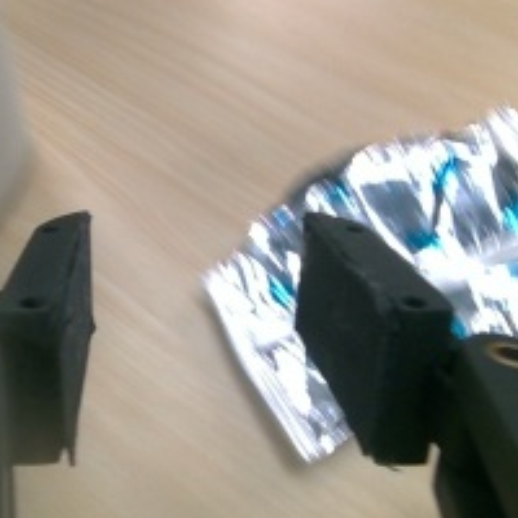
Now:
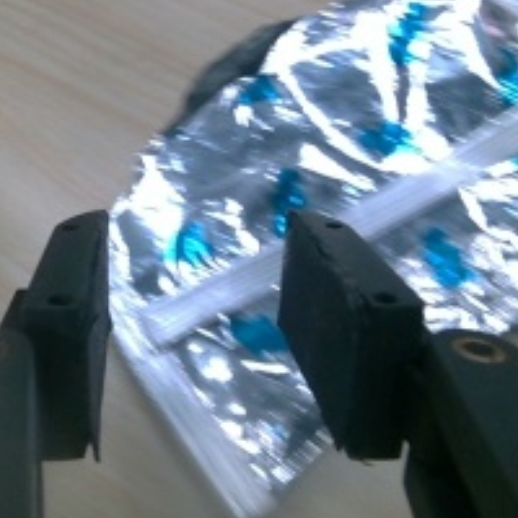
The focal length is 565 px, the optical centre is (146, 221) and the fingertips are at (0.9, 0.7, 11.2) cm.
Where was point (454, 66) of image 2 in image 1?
[473, 194]
